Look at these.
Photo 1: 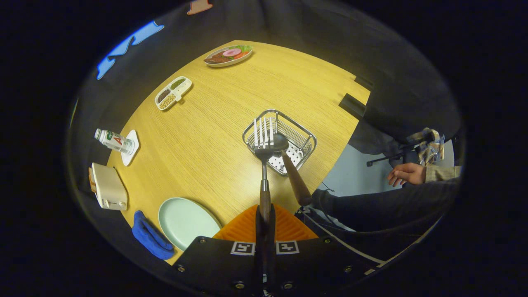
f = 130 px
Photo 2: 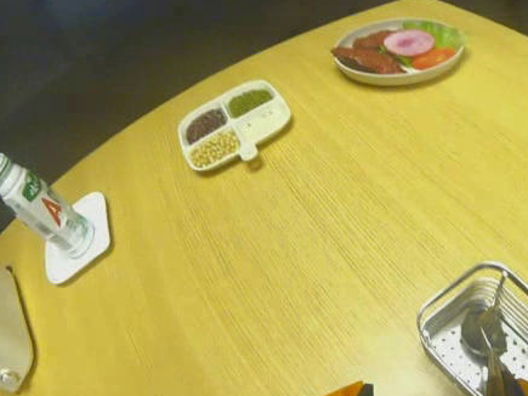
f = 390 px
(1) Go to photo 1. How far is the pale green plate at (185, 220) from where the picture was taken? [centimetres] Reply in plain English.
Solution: The distance from the camera to the pale green plate at (185, 220) is 23.1 cm.
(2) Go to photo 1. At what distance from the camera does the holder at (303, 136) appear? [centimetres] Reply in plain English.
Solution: The holder at (303, 136) lies at roughly 26.8 cm from the camera.
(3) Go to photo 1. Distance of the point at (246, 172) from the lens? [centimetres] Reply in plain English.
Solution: Along the camera's viewing axis, the point at (246, 172) is 27.4 cm out.
